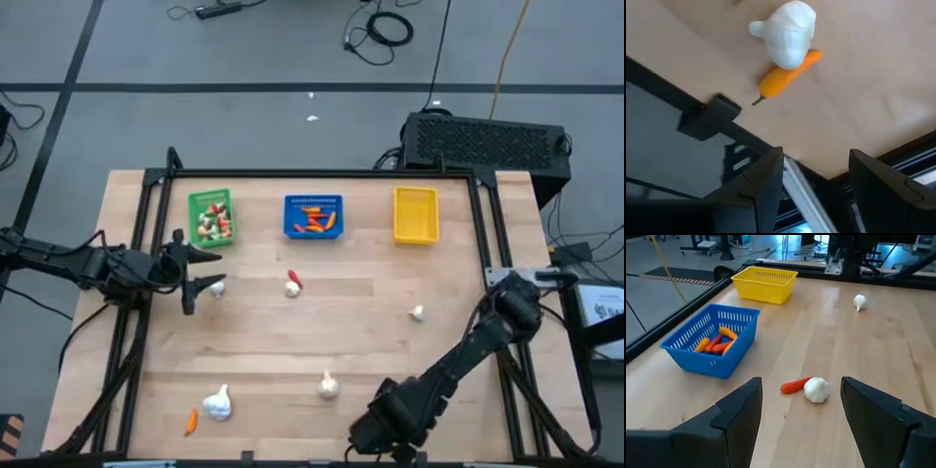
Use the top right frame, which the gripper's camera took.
the garlic bulb near [786, 29] camera range (centimetres):
11.6
end-effector offset to the orange carrot near [784, 78] (centimetres; count right and up and forward as positive):
(-2.0, 2.9, 5.9)
end effector aim correction toward the garlic bulb near [786, 29] (centimetres; positive means right and up):
(-1.7, 6.0)
